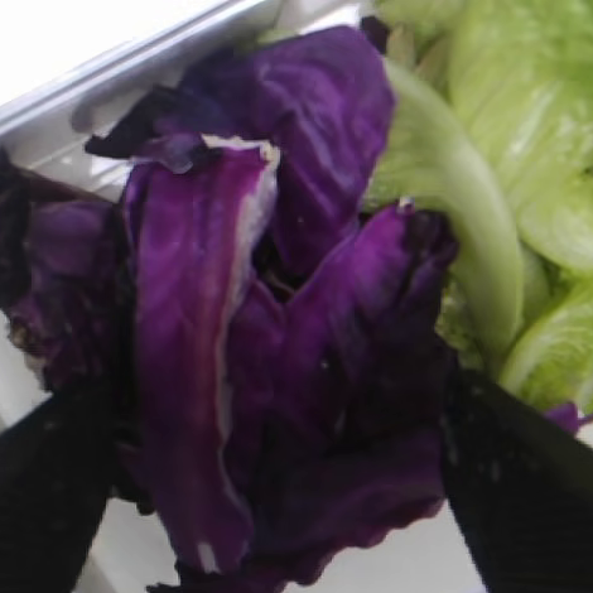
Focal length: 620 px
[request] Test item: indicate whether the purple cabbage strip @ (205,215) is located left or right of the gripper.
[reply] Left for the purple cabbage strip @ (205,215).
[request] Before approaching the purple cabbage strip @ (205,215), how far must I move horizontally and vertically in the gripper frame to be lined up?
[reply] It's 15 mm to the left and 36 mm up.
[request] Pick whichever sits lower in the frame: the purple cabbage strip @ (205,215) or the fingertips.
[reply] The fingertips are lower in the frame.
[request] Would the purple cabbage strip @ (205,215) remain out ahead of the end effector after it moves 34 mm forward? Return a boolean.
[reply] false
